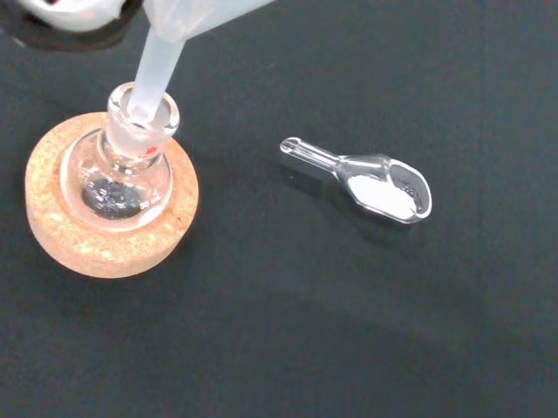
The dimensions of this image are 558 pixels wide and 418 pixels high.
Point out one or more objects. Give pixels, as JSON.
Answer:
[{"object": "clear scoop", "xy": [376, 183]}]

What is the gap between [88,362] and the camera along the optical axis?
0.811ft

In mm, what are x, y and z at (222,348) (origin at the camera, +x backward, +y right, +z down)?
(-274, -30, 72)

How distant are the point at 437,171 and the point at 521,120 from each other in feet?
0.388

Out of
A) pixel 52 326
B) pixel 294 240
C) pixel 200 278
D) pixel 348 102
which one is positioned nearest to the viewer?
pixel 52 326

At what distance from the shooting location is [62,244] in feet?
0.774

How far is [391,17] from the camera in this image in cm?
43.4

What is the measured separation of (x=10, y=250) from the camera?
0.828ft

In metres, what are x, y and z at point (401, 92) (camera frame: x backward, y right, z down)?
(-0.404, 0.091, -0.089)

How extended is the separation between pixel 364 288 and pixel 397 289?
2.4 centimetres

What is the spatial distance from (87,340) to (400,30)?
0.332 meters

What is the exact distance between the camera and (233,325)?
0.923ft

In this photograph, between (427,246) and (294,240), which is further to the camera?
(427,246)

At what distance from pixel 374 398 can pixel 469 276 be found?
0.376 ft

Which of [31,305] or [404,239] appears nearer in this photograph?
[31,305]

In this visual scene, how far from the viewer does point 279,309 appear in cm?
29.5

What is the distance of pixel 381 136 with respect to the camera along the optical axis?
378mm

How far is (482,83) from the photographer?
1.470 feet
